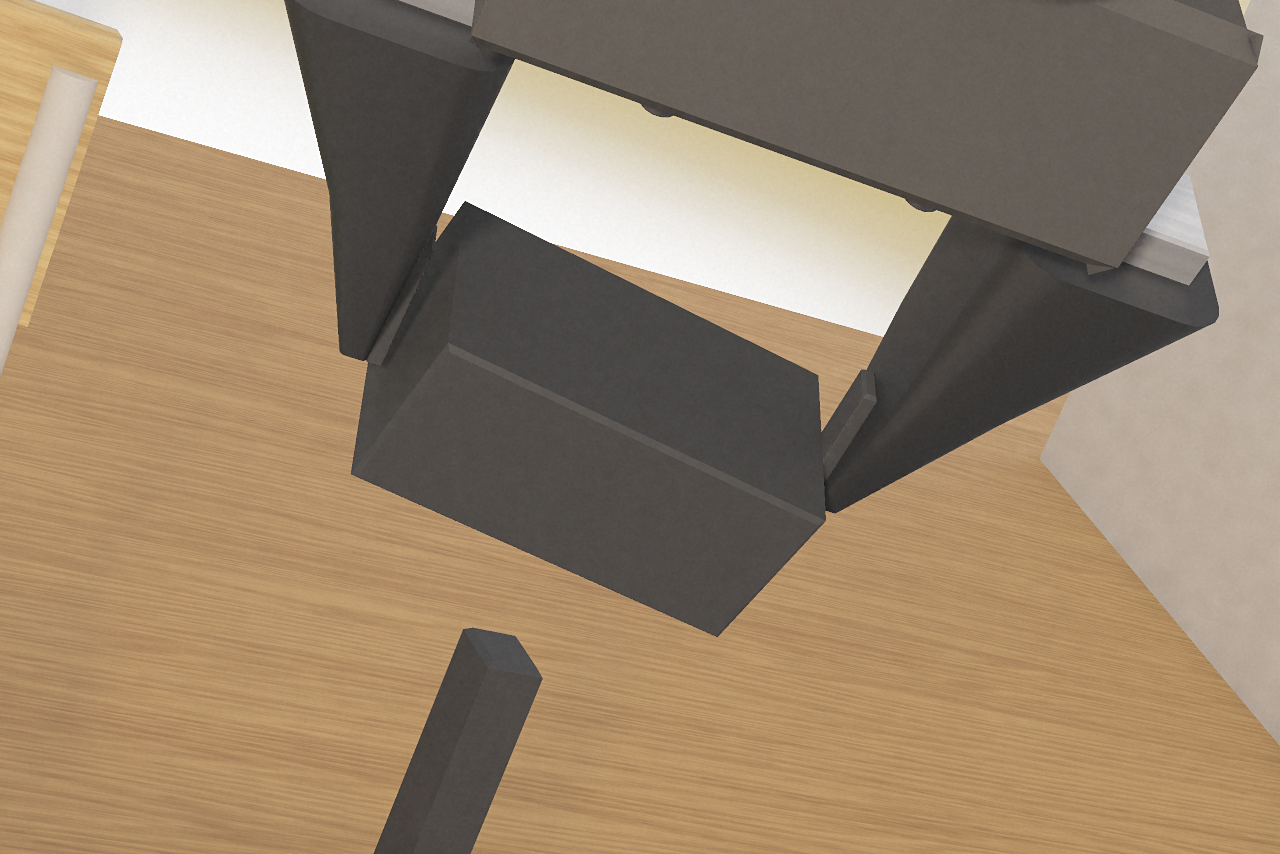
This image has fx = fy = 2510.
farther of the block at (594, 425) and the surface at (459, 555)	surface at (459, 555)
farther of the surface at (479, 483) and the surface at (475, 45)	surface at (479, 483)
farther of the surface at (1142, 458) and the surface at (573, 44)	surface at (1142, 458)
